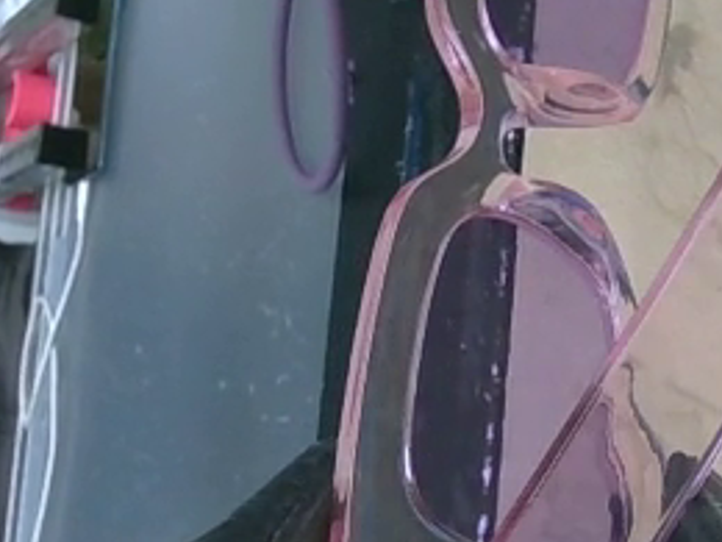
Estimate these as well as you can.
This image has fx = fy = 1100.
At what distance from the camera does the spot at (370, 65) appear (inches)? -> 18.2
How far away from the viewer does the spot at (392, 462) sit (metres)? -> 0.133
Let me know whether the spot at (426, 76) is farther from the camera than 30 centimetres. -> Yes
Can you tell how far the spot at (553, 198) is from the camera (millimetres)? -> 158
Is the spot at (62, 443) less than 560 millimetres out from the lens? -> No
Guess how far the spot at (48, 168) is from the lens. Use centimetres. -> 81.2
